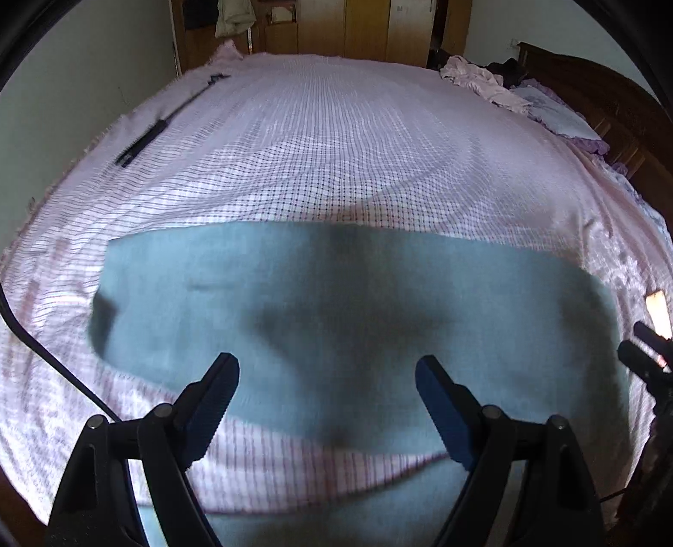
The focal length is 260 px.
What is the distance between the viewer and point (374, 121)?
413mm

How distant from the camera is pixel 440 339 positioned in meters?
0.187

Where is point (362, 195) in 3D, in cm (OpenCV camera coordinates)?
(2.8, -8.5, 27.5)

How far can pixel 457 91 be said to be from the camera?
2.499 ft

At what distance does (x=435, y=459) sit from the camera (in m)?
0.133

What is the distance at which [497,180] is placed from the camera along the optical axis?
0.335 m

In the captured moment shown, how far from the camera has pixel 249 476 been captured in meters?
0.121

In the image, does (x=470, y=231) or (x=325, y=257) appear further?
(x=470, y=231)

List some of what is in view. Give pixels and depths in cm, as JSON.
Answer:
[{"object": "teal pants", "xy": [336, 302], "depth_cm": 19.9}, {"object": "long black rod", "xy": [165, 118], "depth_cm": 42.0}, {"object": "pink checked bedsheet", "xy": [336, 143], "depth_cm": 34.6}]

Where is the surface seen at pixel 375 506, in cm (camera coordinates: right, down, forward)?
(2.7, 14.5, 11.4)

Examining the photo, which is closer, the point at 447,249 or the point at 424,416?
the point at 424,416

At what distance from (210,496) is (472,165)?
497mm

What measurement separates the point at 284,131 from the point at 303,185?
0.158 m

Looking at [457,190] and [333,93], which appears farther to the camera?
[333,93]

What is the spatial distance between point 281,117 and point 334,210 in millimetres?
276

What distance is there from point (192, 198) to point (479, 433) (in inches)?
12.08

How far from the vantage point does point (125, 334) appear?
16.3 cm

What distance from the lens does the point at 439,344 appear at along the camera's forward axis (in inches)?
7.24
